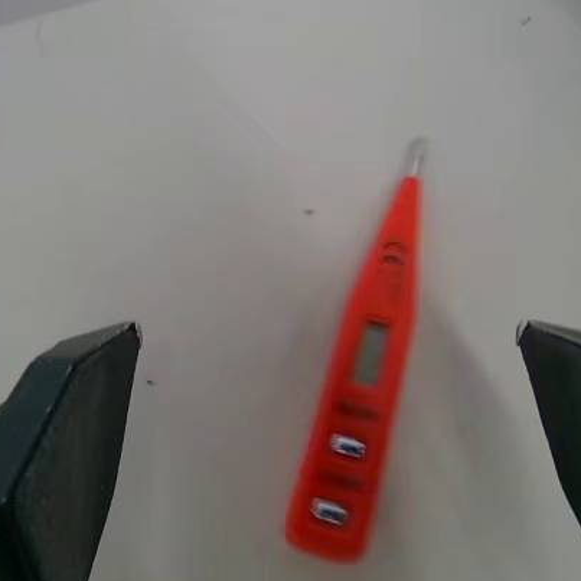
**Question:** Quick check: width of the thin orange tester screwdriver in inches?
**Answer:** 0.6

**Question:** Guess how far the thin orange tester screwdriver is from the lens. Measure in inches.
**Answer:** 4.5

